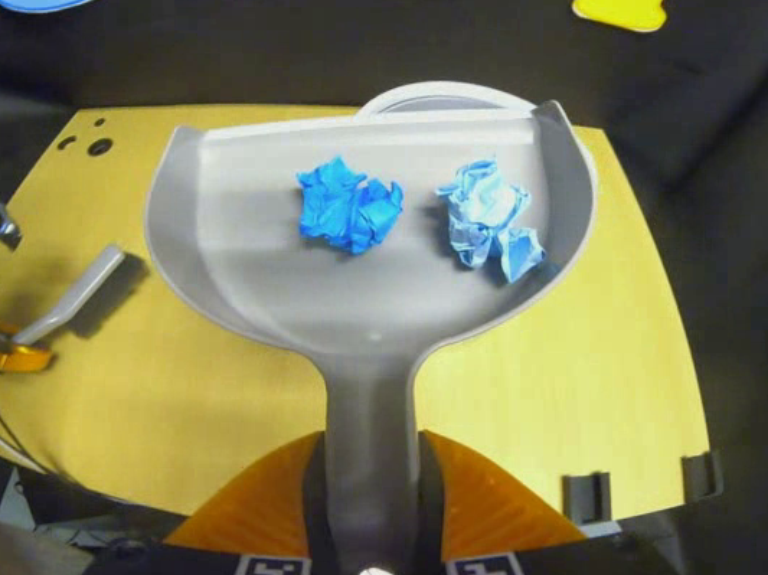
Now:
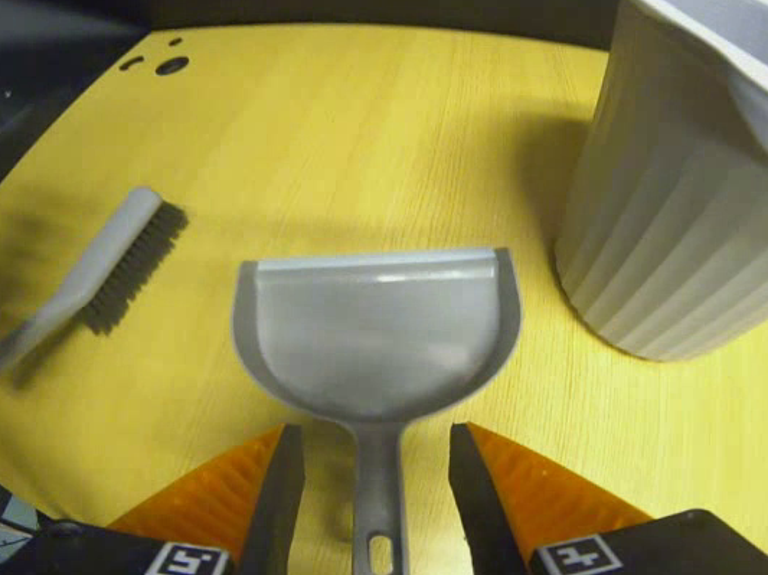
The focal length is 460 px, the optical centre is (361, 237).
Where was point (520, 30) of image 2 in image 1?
[363, 100]
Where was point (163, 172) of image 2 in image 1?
[115, 232]
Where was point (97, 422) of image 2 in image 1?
[93, 407]
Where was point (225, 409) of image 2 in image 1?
[172, 387]
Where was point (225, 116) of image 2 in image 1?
[145, 190]
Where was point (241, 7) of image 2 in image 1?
[148, 92]
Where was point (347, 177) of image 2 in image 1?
hidden
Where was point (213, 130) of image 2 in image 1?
[139, 203]
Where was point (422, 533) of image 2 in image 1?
hidden
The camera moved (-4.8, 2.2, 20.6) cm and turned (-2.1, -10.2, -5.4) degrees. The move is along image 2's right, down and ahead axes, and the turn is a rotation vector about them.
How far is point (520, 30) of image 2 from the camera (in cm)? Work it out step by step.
Same point in image 1: (363, 100)
Lens distortion: too large to triangulate
Depth by eye ≈ 52.7 cm
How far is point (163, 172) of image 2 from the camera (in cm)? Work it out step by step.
Same point in image 1: (115, 232)
Lens distortion: too large to triangulate
Depth by eye ≈ 42.2 cm
